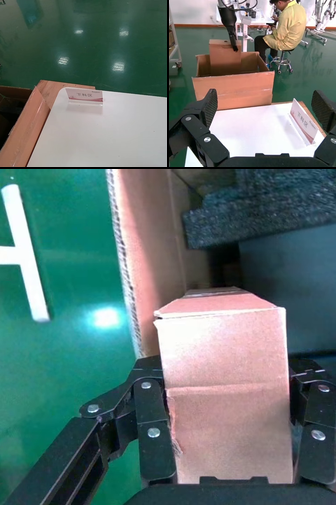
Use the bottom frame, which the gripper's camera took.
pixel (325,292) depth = 413 millimetres
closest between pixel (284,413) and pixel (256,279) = Pixel (284,413)
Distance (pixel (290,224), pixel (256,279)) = 127 millimetres
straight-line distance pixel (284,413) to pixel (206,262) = 345 millimetres
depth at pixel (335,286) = 407 millimetres
